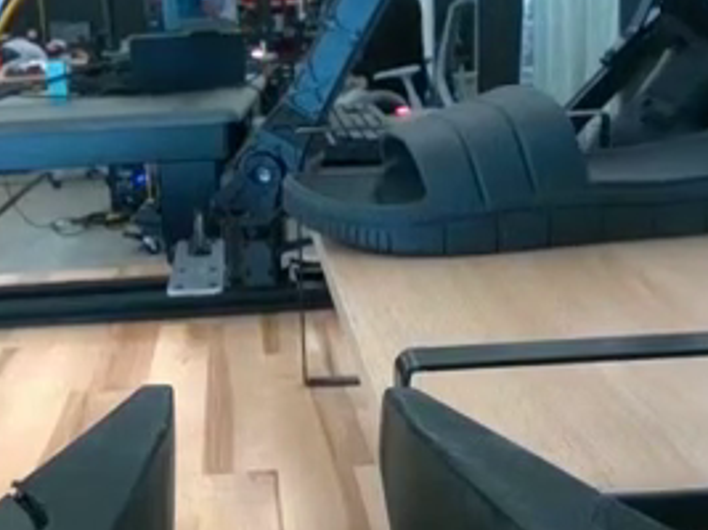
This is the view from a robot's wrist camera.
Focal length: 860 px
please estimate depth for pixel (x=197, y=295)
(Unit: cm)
The camera is 71.7 cm from pixel (x=197, y=295).

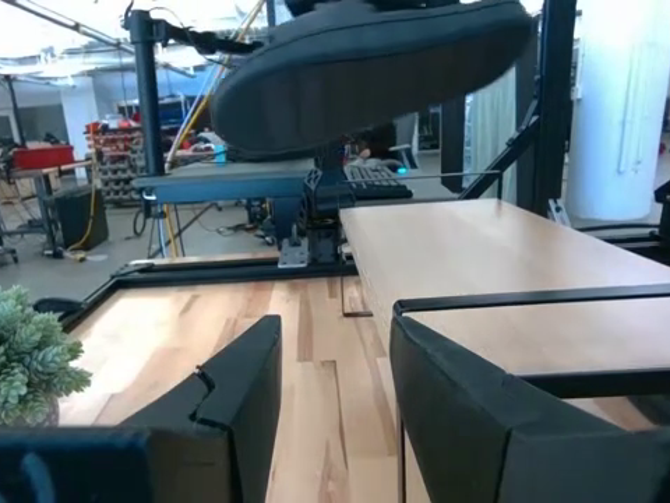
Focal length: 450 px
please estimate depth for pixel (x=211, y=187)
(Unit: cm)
The camera is 109.7 cm from pixel (x=211, y=187).

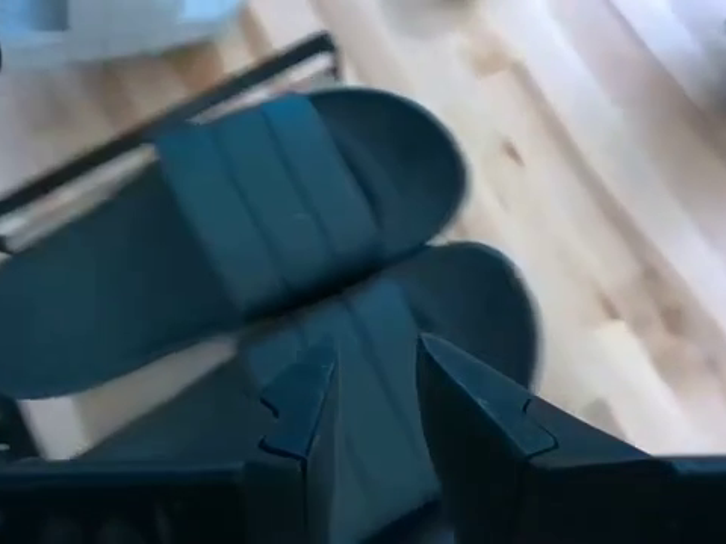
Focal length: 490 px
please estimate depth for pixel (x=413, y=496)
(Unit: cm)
The camera is 18.4 cm from pixel (x=413, y=496).

